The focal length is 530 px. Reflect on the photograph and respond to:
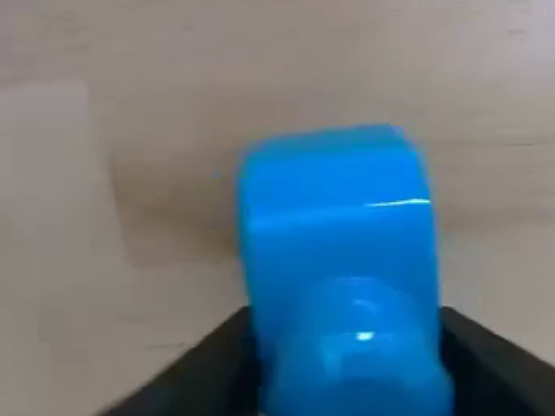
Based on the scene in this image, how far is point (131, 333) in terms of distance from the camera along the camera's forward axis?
13.8 cm

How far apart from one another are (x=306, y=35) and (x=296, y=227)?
0.173 feet

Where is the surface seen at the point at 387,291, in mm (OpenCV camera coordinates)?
(17, 13, 79)

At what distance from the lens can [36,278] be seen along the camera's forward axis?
0.135 metres

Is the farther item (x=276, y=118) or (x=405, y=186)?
(x=276, y=118)

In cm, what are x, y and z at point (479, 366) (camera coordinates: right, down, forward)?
(3.0, 2.4, 7.7)

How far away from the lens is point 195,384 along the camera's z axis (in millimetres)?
69

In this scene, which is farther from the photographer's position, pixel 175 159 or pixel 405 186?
pixel 175 159

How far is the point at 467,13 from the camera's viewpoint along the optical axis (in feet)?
0.366

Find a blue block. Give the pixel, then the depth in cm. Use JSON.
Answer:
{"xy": [338, 296], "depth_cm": 7.7}

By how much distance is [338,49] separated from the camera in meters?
0.115

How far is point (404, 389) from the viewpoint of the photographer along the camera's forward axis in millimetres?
69

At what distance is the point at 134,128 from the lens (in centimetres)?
12.2

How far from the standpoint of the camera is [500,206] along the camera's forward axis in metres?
0.124

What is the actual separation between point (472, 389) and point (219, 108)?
3.06 inches

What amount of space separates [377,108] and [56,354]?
0.343ft

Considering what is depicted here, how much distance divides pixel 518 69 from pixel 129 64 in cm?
8.4
